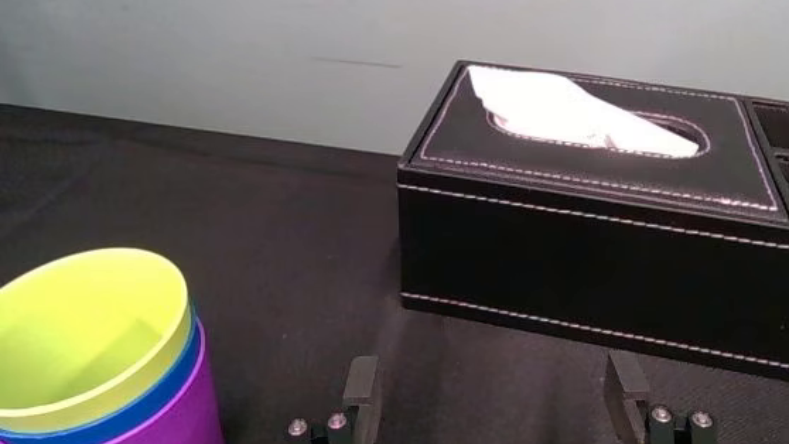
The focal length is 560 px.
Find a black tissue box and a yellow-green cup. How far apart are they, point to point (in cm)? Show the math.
Black tissue box: at (750, 255), depth ≈ 23.8 cm
Yellow-green cup: at (95, 323), depth ≈ 20.4 cm
Gap across the image ≈ 26.1 cm
Depth gap = 23.8 - 20.4 = 3.4 cm
Straight-line distance = √(gap across the image² + depth gap²) = √(26.1² + 3.4²) = 26.3 cm
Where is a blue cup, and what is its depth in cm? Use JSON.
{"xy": [86, 436], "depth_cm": 15.5}
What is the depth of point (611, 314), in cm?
27.8
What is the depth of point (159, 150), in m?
0.43
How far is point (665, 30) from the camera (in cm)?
57.4
